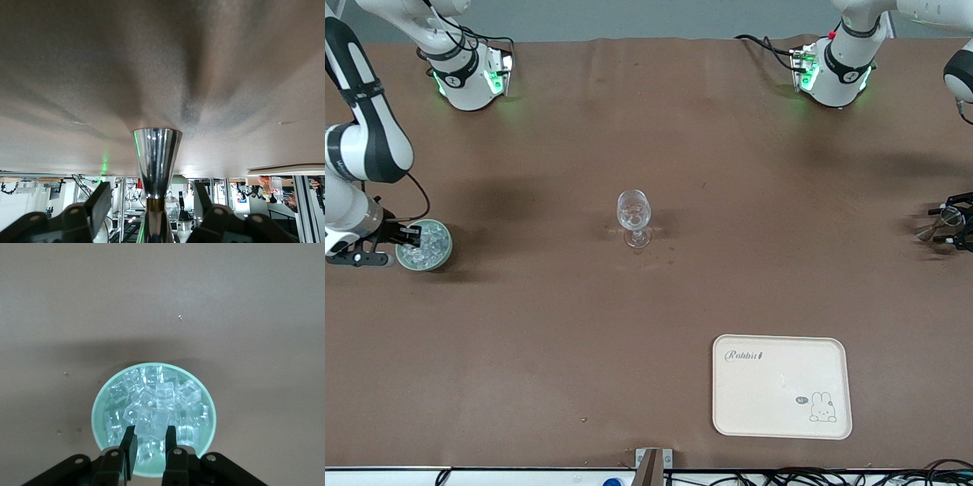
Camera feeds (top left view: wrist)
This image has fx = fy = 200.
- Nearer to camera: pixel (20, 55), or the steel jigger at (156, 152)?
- Pixel (20, 55), it seems.
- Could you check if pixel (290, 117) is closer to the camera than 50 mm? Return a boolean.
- False
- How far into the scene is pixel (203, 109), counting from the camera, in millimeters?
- It's 104 mm away.
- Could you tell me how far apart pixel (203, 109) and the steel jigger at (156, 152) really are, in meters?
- roughly 0.050 m
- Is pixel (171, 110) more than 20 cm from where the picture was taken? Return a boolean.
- False
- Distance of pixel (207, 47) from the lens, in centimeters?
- Pixel (207, 47) sits about 5.8 cm away.
